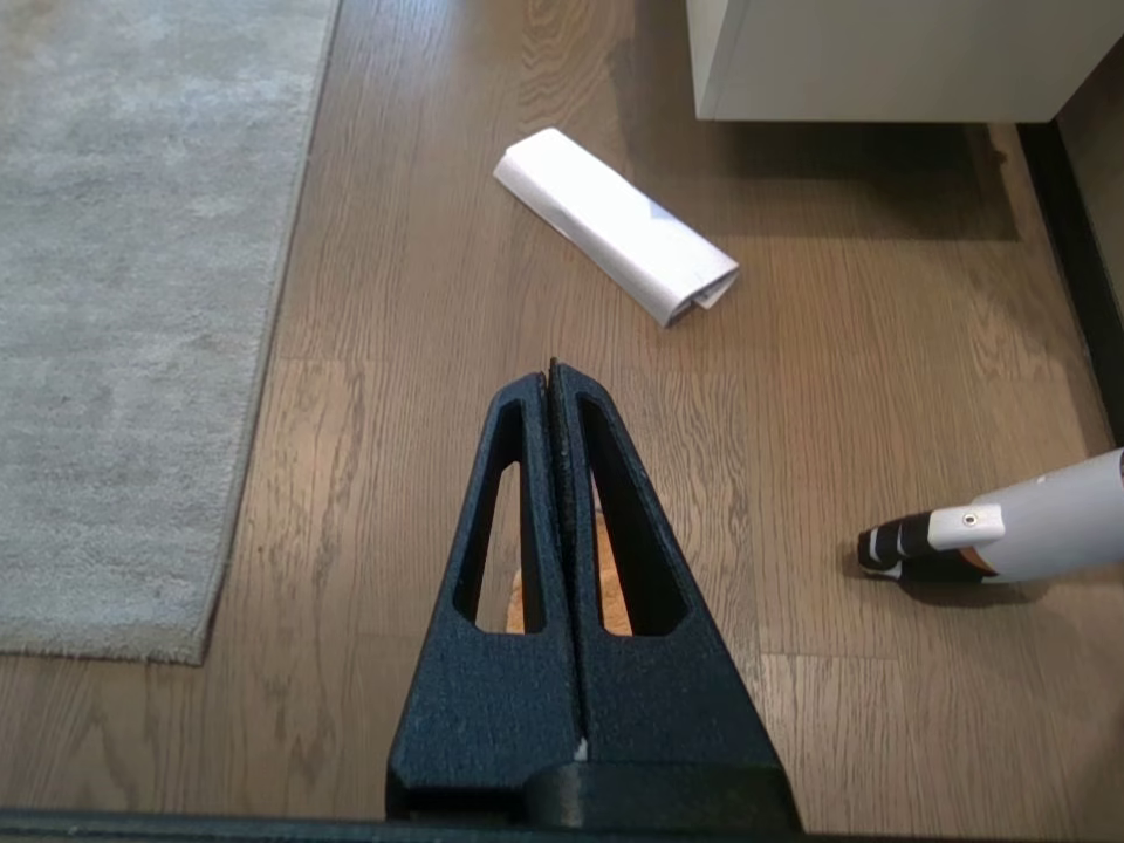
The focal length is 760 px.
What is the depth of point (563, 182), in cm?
90.5
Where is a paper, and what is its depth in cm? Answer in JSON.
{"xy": [669, 267], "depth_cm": 83.8}
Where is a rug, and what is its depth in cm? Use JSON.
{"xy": [19, 162], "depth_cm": 98.1}
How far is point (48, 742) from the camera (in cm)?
69.3
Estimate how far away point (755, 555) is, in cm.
73.2
